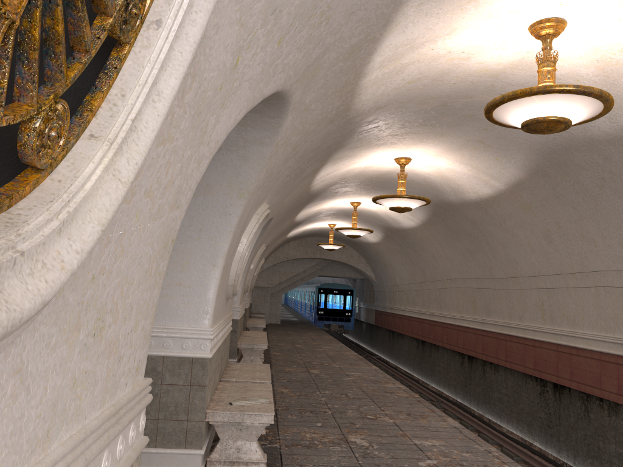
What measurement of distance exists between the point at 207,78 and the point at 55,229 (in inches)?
41.3

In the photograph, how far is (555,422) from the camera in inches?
371

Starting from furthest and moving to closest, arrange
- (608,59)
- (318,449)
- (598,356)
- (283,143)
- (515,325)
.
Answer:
1. (515,325)
2. (598,356)
3. (318,449)
4. (608,59)
5. (283,143)

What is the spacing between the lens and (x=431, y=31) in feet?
14.4

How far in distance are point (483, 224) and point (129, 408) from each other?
9999 millimetres

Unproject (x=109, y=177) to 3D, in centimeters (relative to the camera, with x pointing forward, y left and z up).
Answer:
(95, 36, 10)

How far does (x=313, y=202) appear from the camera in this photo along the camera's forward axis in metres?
12.5

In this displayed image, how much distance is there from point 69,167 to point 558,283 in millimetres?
9597

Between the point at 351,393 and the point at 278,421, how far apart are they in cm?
246

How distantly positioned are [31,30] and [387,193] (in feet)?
39.7

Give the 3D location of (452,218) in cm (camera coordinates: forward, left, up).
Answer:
(1197, -314, 33)

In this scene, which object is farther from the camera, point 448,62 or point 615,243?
point 615,243

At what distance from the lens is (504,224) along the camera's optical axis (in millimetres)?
10153

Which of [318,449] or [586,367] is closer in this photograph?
[318,449]

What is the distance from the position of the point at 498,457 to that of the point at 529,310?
5276mm

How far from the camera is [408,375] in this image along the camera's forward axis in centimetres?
1834

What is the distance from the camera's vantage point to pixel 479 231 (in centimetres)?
1134

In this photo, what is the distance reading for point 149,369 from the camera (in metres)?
4.70

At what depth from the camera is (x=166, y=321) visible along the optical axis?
4.76 meters

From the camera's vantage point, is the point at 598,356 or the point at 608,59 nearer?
the point at 608,59

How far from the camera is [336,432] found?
629 centimetres

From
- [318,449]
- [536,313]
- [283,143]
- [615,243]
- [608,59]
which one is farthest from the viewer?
[536,313]

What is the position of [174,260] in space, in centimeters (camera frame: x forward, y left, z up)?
(478, 121, -24)
